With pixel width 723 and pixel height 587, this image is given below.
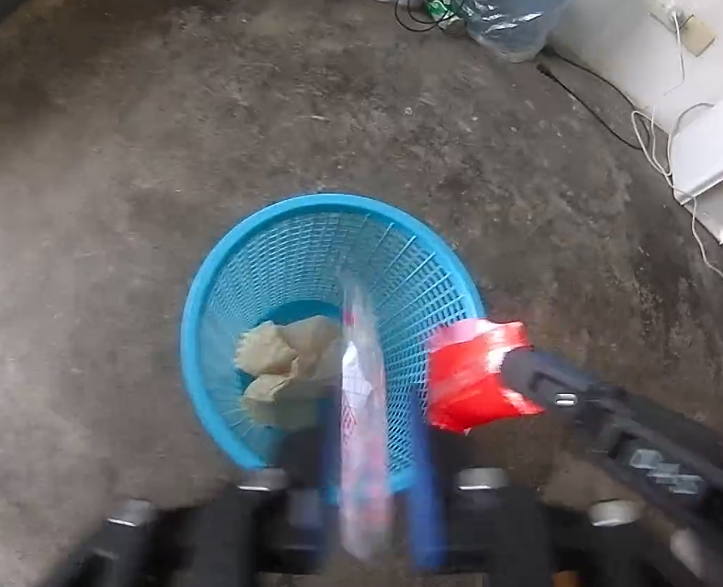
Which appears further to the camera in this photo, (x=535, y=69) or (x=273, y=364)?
(x=535, y=69)

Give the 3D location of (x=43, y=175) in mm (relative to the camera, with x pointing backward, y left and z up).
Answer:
(-518, 491, 181)

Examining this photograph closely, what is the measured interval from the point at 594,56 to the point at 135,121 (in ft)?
3.63

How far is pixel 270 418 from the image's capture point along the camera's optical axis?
0.44m

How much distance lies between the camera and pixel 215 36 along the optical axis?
66.6 centimetres

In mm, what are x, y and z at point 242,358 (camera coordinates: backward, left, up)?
(-460, 130, -71)

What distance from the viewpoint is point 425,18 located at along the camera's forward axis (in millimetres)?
812

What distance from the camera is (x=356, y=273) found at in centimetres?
46.9

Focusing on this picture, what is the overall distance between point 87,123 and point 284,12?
0.44m

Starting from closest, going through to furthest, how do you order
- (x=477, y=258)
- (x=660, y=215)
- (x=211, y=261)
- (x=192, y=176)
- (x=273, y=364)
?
(x=211, y=261)
(x=273, y=364)
(x=192, y=176)
(x=477, y=258)
(x=660, y=215)

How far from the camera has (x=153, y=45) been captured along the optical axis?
62.9 cm

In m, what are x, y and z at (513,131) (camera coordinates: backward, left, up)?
(-0.770, -0.295, 0.318)

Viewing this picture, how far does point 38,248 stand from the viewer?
0.49 meters

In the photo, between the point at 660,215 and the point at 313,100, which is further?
the point at 660,215

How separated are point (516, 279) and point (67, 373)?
0.67m

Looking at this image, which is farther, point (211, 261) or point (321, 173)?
point (321, 173)

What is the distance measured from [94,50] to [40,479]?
0.72 meters

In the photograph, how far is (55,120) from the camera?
0.55 metres

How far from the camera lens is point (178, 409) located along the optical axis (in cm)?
48.7

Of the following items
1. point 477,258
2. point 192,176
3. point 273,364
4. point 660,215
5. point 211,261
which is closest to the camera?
point 211,261

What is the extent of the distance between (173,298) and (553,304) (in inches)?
22.79

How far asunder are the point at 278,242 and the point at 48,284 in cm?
36.8

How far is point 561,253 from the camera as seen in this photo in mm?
707
